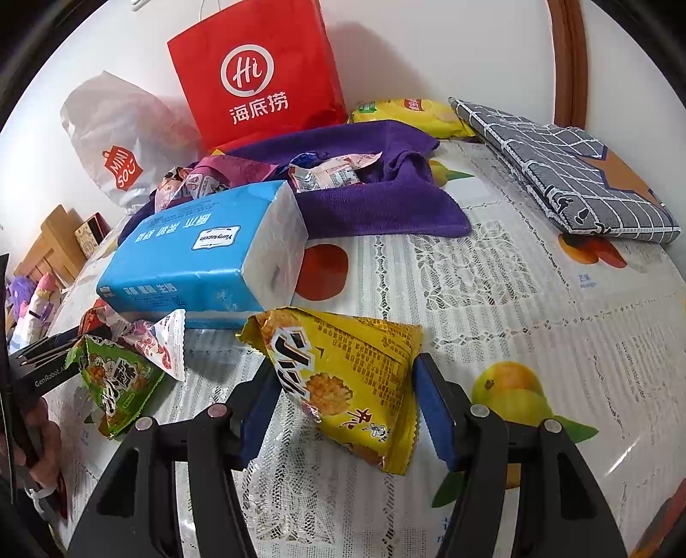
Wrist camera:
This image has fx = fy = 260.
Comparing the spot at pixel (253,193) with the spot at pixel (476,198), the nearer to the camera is the spot at pixel (253,193).
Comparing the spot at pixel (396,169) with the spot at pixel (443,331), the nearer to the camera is the spot at pixel (443,331).
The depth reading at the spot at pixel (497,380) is 10.9 cm.
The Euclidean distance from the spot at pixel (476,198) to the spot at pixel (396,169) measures 7.7 cm.
